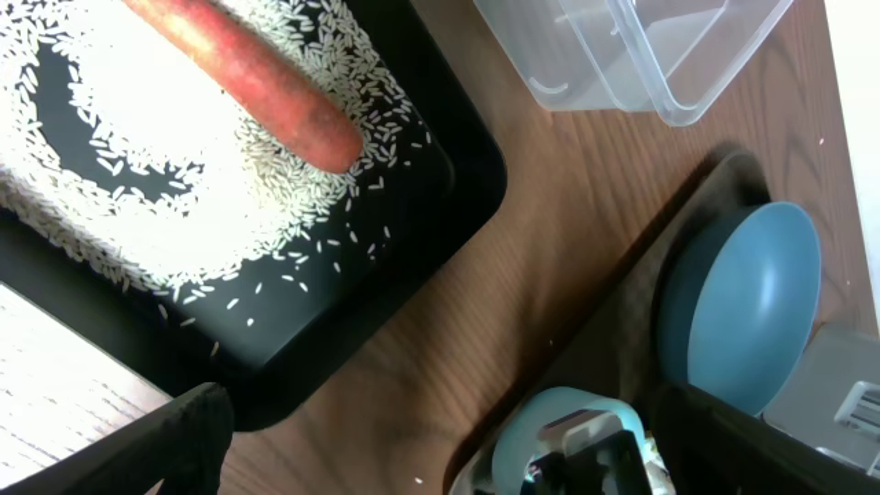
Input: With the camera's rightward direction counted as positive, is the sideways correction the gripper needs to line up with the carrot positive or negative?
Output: negative
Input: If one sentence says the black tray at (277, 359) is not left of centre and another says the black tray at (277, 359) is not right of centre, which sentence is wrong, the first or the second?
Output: the first
